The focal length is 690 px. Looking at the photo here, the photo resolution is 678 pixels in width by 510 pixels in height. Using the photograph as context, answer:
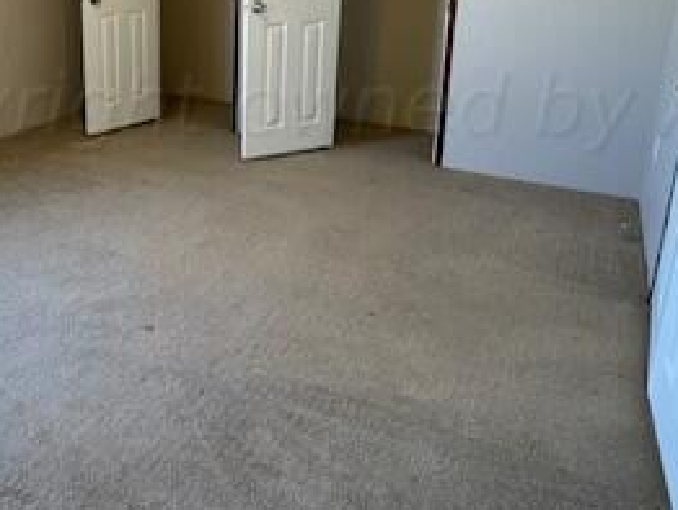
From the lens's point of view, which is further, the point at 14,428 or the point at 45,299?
the point at 45,299

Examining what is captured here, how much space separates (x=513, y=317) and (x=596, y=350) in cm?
27

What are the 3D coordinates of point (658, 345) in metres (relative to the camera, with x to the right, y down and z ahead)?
(0.90, 0.23, 2.45)

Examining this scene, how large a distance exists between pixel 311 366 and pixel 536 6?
7.91ft

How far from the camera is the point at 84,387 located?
2161mm

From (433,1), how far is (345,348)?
9.45 feet

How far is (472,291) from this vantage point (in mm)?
2997

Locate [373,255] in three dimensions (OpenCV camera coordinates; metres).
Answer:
(0.12, -0.02, 3.19)

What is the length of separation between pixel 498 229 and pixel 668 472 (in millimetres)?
1548

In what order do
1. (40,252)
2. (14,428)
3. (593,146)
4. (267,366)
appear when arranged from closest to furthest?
(14,428), (267,366), (40,252), (593,146)

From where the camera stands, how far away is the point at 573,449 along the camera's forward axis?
2.26 metres

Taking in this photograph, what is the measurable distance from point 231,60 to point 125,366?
343cm

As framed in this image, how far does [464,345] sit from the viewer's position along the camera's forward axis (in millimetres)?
2653

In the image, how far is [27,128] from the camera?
14.5 ft

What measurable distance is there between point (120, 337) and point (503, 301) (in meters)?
1.46

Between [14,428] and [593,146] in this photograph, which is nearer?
[14,428]

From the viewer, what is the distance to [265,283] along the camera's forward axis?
2868 mm

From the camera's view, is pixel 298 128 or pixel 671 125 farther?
pixel 298 128

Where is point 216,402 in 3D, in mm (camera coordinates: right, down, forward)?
(-392, 437, 2197)

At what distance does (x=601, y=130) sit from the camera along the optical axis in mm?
3936

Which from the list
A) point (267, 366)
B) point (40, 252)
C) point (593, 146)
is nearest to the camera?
point (267, 366)

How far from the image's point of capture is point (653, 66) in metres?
3.77

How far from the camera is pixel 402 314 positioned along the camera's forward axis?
9.14ft
